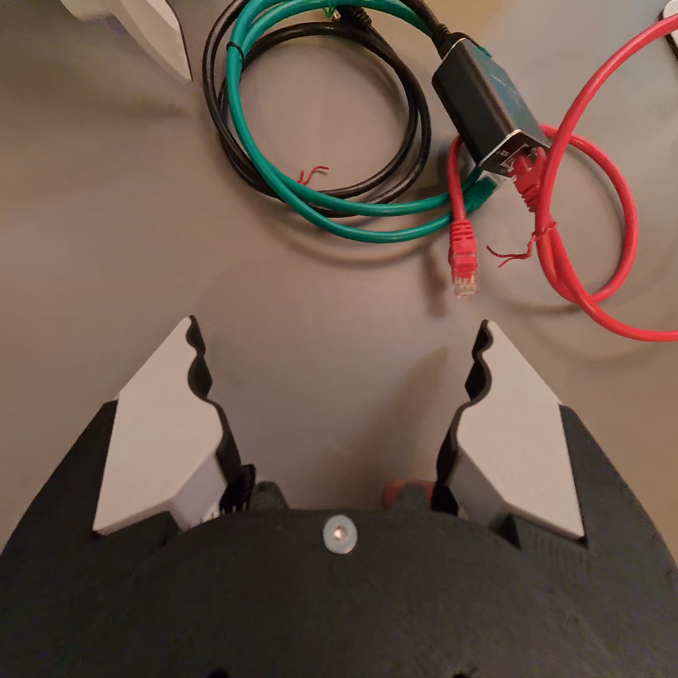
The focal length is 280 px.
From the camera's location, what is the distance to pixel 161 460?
0.065 m

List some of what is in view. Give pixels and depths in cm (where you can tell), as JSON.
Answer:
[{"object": "black switch", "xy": [488, 110], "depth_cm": 13.3}, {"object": "red cord", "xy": [528, 179]}, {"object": "green cord", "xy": [480, 192]}]

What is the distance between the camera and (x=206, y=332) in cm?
14.4

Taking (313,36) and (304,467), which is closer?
(304,467)

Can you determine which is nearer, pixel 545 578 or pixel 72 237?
pixel 545 578

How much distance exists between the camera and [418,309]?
0.536 feet

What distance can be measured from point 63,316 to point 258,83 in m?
0.175

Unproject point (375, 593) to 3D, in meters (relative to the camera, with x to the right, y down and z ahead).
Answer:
(0.006, 0.038, 0.043)

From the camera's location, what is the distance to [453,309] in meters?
0.167

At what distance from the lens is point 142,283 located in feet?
0.472

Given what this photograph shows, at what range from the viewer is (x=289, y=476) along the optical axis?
13.6 cm

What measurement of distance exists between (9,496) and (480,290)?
24.8cm

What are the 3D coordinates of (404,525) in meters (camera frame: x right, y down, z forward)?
(0.012, 0.033, 0.051)

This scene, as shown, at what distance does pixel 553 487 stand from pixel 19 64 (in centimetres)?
30.5

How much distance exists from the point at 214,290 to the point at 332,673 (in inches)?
5.76

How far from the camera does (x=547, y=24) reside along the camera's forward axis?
230 mm

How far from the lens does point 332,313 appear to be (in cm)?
15.6

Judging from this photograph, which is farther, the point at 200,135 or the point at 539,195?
the point at 200,135
